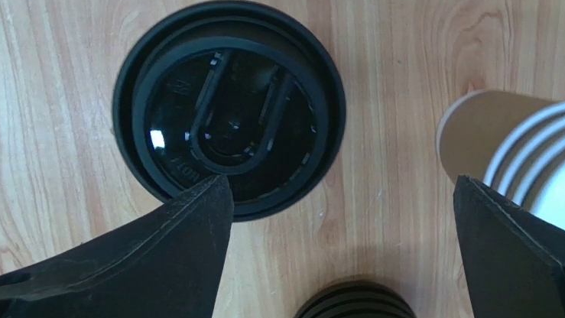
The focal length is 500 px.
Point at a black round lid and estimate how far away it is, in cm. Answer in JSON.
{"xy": [229, 104], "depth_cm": 17.8}
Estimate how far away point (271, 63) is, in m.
0.174
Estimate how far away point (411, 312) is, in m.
0.317
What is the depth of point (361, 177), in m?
0.312
